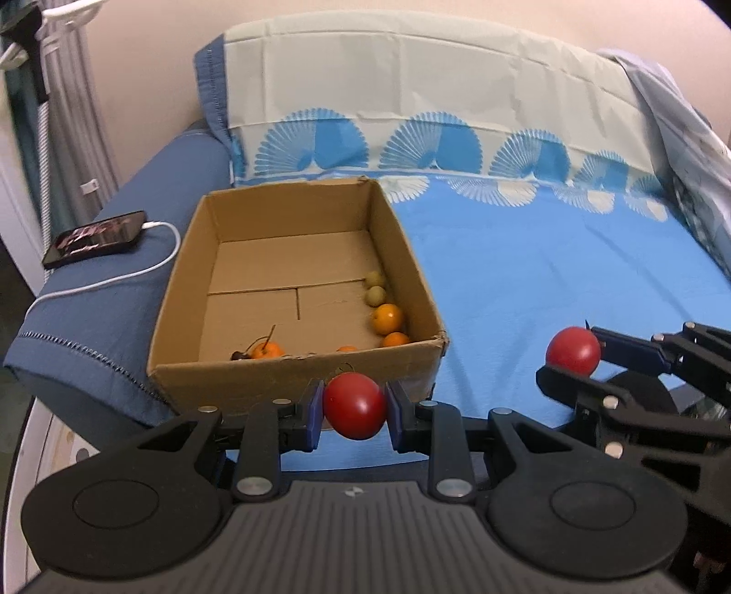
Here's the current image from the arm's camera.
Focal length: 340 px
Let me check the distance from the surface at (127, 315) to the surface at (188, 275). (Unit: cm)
Somewhere around 11.1 cm.
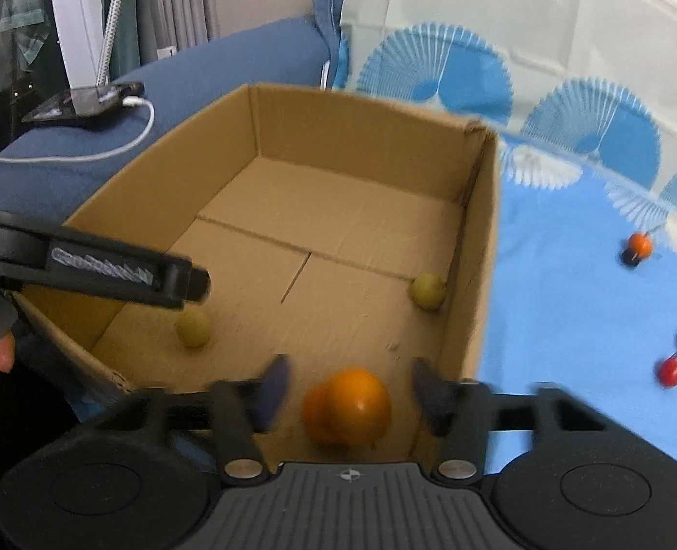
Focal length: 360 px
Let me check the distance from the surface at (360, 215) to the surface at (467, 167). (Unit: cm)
Somewhere around 12.5 cm.
